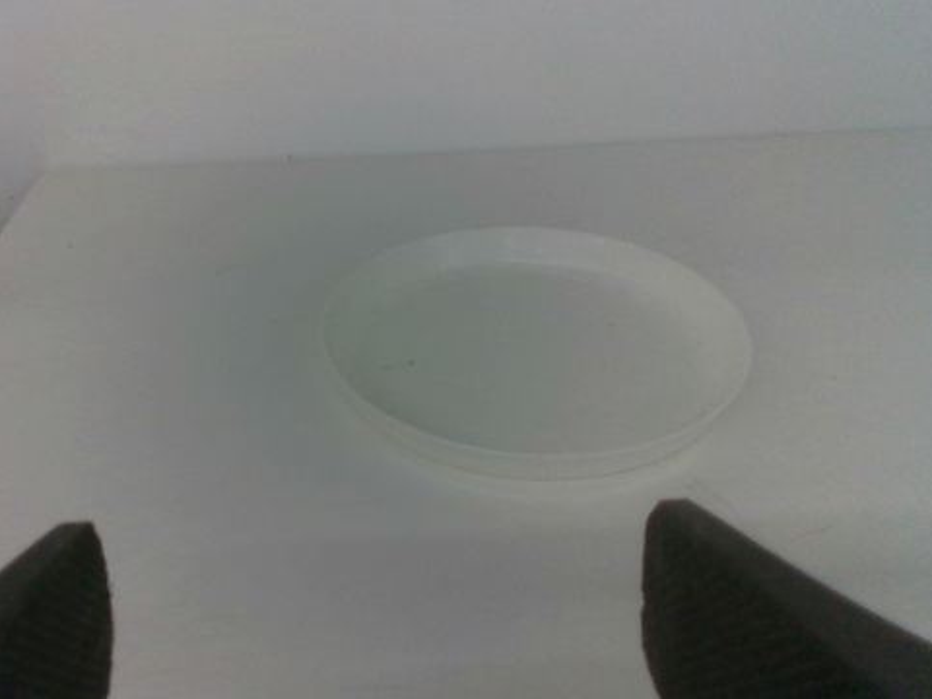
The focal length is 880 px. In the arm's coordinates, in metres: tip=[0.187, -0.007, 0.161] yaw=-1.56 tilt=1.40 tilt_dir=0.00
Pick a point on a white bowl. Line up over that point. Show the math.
White bowl: at (534, 350)
Where the gripper would land: below the image
Offset right in the image ≈ 0.080 m
Offset up in the image ≈ 0.259 m
Image right, in the arm's axes = (cos(yaw), sin(yaw)) = (cos(-1.56), sin(-1.56)) = (0.011, -1.000)
Image up, in the arm's axes = (-sin(yaw), cos(yaw)) = (1.000, 0.011)
Move = offset right · image right + offset up · image up = 0.080 · (0.011, -1.000) + 0.259 · (1.000, 0.011) = (0.260, -0.077) m
Target = tip + move = (0.187, -0.007) + (0.260, -0.077) = (0.447, -0.084) m
Length of the move = √(0.260² + (-0.077)²) = 0.271 m
Already lined up (within 0.02 m)? 0.271 ≥ 0.02, so no
